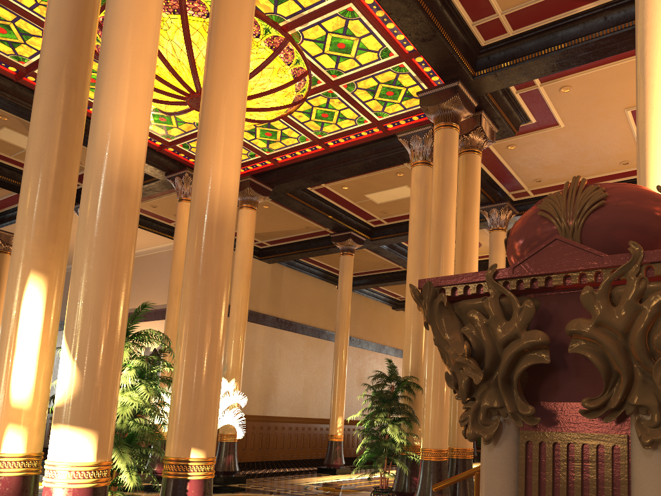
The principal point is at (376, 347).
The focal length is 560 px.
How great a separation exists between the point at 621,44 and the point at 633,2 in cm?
45

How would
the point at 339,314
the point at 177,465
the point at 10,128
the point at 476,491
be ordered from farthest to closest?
the point at 339,314 → the point at 10,128 → the point at 476,491 → the point at 177,465

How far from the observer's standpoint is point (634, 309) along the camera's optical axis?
0.72 meters

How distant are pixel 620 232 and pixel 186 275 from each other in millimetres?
3774

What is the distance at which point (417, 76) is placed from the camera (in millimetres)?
8002

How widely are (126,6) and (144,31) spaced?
176mm

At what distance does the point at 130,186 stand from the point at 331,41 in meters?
4.97

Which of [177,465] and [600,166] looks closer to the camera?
[177,465]

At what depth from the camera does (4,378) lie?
3772 mm

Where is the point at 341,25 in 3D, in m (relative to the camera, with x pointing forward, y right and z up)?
(7.10, -0.47, 4.08)

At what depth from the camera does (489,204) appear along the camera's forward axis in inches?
464

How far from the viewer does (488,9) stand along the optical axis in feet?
22.2

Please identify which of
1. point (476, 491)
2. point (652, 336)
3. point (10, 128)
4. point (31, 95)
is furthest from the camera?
point (10, 128)

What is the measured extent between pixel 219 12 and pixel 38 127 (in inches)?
64.1

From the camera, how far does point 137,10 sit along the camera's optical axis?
3.67 meters

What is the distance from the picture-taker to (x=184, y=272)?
420 centimetres

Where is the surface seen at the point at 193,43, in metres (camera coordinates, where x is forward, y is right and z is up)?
(6.97, -2.30, 3.78)

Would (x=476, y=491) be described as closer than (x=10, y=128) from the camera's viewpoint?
Yes

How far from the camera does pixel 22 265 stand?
12.7 ft

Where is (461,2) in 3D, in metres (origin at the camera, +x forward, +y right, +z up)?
(6.67, 0.98, 4.10)

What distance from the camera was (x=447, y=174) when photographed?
25.3 feet

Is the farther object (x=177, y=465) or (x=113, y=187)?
(x=177, y=465)

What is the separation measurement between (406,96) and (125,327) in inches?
258
